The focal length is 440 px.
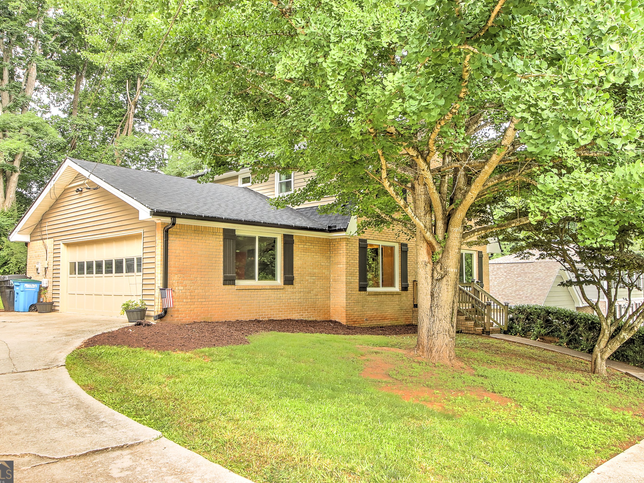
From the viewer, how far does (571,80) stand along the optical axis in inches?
178

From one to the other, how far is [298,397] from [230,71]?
5294 mm

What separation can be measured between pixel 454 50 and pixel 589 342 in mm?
10941

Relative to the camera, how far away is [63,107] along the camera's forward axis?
31160 mm

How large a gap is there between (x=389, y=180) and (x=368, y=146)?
68.8 inches

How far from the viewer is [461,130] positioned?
20.6 ft

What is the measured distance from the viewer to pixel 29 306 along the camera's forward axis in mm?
13943

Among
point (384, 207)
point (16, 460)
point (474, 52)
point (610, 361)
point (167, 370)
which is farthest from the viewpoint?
point (610, 361)

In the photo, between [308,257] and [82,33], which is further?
[82,33]

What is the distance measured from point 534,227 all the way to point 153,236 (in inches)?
345

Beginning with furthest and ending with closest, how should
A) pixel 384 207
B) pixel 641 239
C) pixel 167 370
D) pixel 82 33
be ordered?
1. pixel 82 33
2. pixel 384 207
3. pixel 641 239
4. pixel 167 370

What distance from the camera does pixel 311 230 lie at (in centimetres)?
1332

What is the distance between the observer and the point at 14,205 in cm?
2491

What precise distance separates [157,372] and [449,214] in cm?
600

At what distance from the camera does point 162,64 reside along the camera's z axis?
9083mm

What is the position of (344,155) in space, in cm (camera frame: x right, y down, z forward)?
(34, -131, 676)

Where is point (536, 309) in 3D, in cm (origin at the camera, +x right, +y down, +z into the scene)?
(709, 225, 1486)

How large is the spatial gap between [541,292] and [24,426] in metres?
23.5

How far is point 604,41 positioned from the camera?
4319 mm

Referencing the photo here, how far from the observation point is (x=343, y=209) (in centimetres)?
1074

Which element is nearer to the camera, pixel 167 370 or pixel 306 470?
pixel 306 470

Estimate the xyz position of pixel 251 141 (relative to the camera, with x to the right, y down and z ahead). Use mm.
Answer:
(-1390, -1971, 8617)

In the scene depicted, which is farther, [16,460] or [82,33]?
[82,33]
